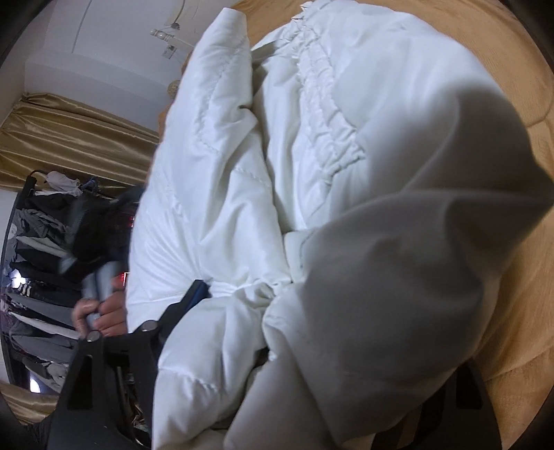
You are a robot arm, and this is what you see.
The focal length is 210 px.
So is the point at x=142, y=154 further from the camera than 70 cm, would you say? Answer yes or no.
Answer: yes
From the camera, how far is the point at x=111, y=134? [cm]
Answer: 135.9 cm
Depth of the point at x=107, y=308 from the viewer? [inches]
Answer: 8.6 in
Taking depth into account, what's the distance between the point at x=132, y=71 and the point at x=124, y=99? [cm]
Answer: 29.9 cm
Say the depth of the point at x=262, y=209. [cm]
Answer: 9.8 cm
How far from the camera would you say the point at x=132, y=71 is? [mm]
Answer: 1110 mm
